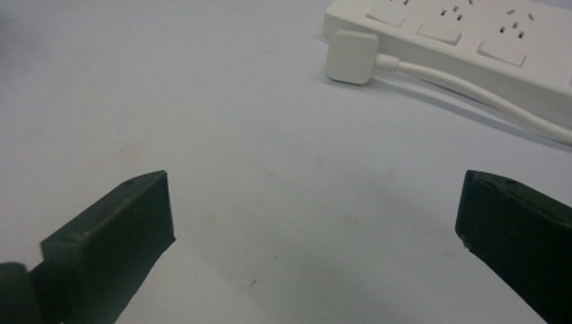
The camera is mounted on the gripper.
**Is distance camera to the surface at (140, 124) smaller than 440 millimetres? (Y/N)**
Y.

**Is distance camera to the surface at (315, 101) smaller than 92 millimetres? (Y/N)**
N.

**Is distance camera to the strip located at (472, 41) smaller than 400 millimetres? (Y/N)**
Y.

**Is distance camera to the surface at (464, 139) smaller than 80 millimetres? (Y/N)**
N.

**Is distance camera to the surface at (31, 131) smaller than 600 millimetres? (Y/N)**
Y.

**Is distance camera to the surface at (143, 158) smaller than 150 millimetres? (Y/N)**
N.

